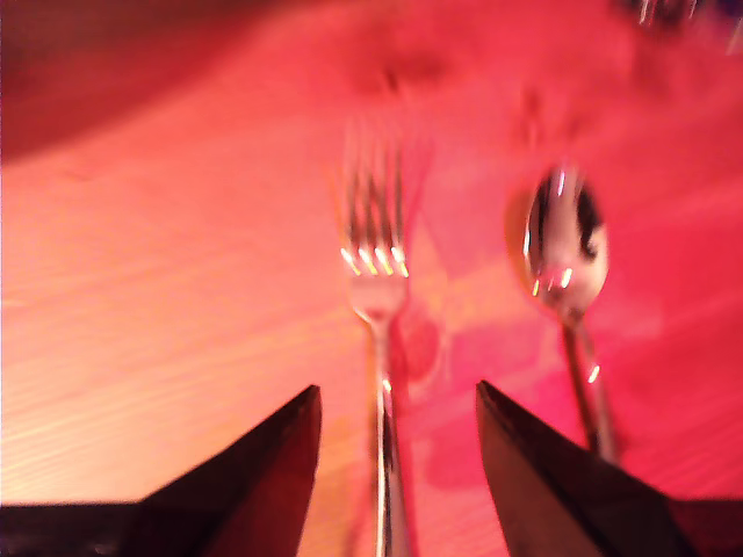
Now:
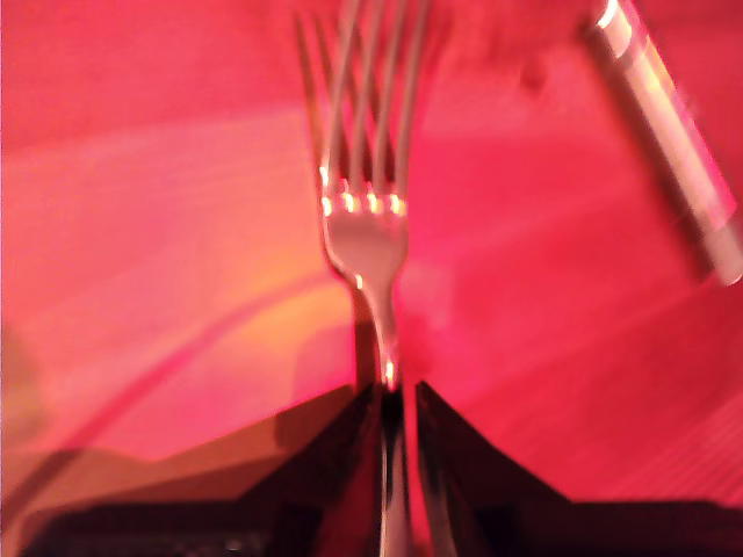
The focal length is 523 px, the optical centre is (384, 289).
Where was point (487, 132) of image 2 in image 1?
out of view
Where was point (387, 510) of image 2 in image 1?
out of view
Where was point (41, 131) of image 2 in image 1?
[688, 194]
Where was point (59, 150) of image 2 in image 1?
[697, 202]
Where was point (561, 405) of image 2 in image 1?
out of view
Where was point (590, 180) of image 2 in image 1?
out of view
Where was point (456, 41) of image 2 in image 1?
out of view
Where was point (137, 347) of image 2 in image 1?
out of view
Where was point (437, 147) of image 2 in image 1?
out of view
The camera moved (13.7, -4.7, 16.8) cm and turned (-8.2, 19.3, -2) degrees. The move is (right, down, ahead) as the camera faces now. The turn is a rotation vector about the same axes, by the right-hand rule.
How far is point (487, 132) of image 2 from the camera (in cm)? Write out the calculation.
Match in image 1: out of view, so can't triangulate
Estimated depth: about 17.3 cm
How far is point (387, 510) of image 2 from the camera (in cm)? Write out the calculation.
Match in image 1: out of view, so can't triangulate
Estimated depth: about 13.4 cm
